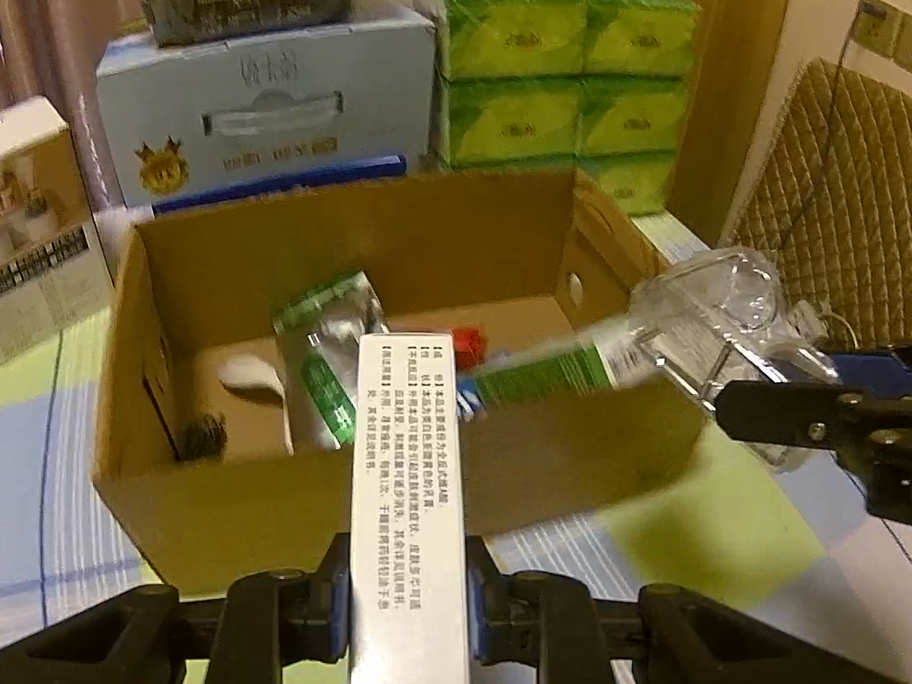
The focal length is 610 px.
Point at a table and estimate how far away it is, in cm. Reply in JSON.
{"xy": [13, 469], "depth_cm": 37.8}
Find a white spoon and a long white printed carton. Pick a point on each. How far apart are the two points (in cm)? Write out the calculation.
White spoon: pixel (256, 380), depth: about 41.2 cm
Long white printed carton: pixel (409, 485), depth: about 13.6 cm
Gap across the image: about 11.4 cm
Depth gap = 41.2 - 13.6 = 27.6 cm
Distance = sqrt(gap across the image^2 + depth gap^2) = sqrt(11.4^2 + 27.6^2) = 29.9 cm
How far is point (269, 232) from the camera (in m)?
0.395
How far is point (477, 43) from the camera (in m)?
0.427
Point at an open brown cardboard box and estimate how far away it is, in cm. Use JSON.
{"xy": [272, 501], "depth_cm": 26.9}
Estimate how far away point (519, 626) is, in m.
0.097
